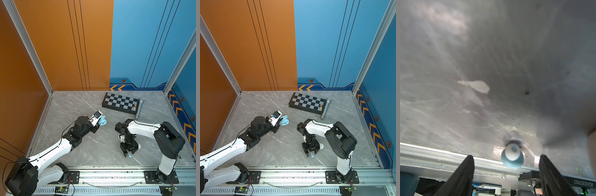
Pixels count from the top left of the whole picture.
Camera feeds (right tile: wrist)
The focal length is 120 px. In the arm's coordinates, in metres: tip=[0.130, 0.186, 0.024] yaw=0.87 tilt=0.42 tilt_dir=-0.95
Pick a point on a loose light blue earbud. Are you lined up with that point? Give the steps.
Loose light blue earbud: at (512, 157)
Where the gripper would land: (505, 158)
Offset right in the picture ≈ 0.006 m
Offset up in the picture ≈ 0.002 m
Picture right, in the arm's axes = (cos(yaw), sin(yaw)) = (cos(0.87), sin(0.87)) = (0.645, 0.764)
Picture up, in the arm's axes = (-sin(yaw), cos(yaw)) = (-0.764, 0.645)
Move = offset right * picture right + offset up * picture up = 0.006 * (0.645, 0.764) + 0.002 * (-0.764, 0.645) = (0.002, 0.006) m
Goal = tip + move = (0.130, 0.186) + (0.002, 0.006) = (0.132, 0.192) m
Distance to move = sqrt(0.002^2 + 0.006^2) = 0.006 m
Lined up (within 0.02 m)? 0.006 < 0.02, so yes
